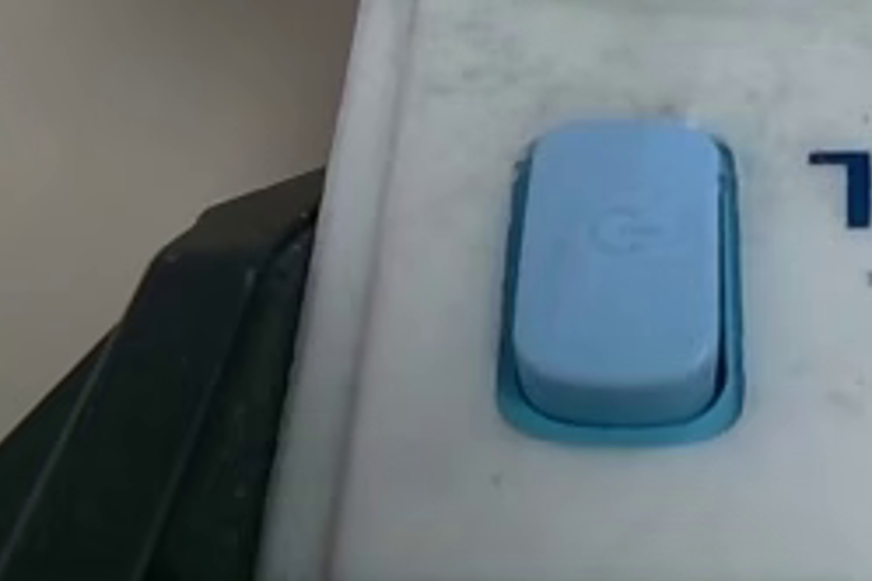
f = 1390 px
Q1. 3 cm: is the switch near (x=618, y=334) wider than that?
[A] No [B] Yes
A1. [A] No

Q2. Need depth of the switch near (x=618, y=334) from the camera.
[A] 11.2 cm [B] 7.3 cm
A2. [B] 7.3 cm

